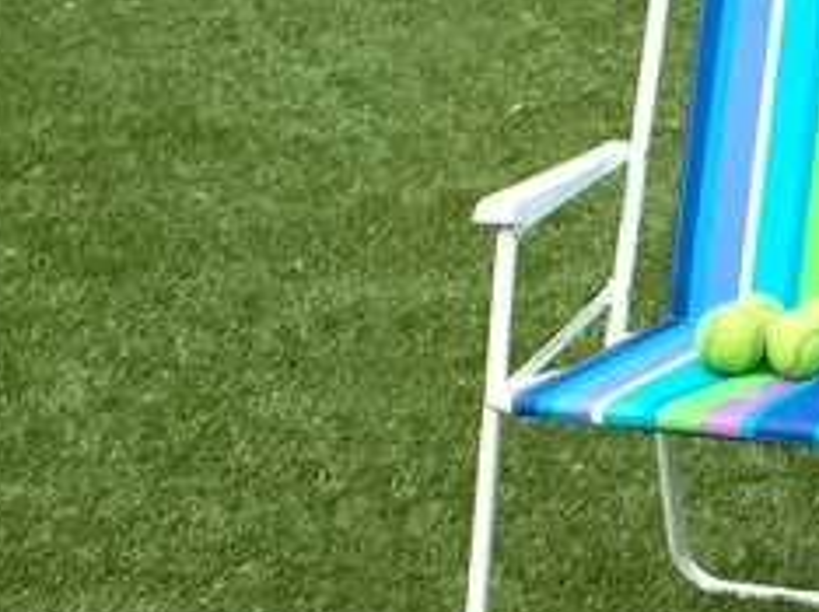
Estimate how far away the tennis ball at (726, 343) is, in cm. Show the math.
Edge pixels: (730, 302), (730, 378)
Physical size ≈ 9.7 cm
Apparent size = 378 - 302 = 76 px
Focal length ≈ 2930 px
Distance from the camera = focal length × physical size / apparent size = 2930 × 9.7 / 76 = 374.0 cm
